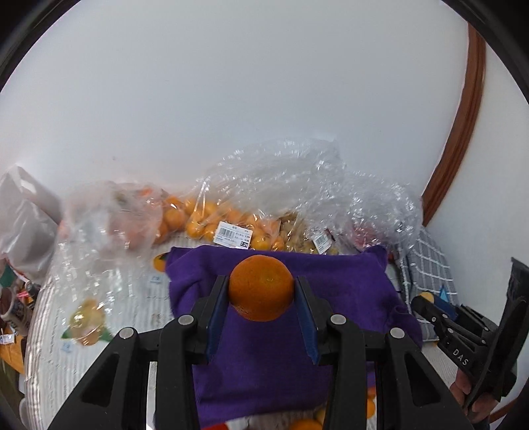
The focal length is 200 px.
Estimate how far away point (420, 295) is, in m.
0.17
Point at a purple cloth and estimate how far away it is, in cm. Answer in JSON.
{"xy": [261, 369], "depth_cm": 19.4}
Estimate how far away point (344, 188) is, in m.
0.37
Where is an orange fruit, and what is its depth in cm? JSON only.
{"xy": [261, 282], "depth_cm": 10.6}
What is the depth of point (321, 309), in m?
0.08
